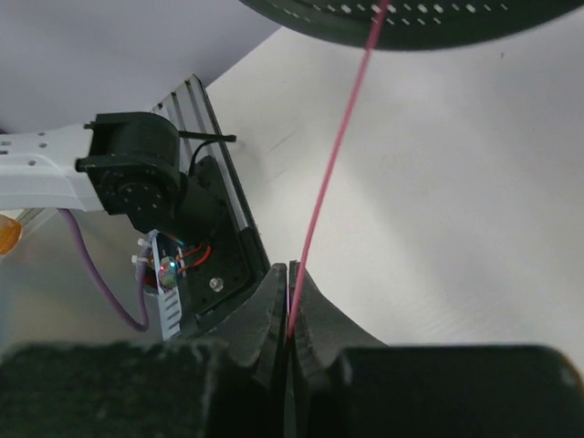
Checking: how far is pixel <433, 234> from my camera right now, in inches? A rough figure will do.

12 in

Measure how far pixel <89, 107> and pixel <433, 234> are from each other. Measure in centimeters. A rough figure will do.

57 cm

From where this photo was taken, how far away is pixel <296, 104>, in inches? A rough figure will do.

18 in

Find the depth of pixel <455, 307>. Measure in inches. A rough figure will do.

10 in

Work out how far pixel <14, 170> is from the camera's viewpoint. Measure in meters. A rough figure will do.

0.31 m

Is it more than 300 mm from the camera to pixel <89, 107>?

Yes

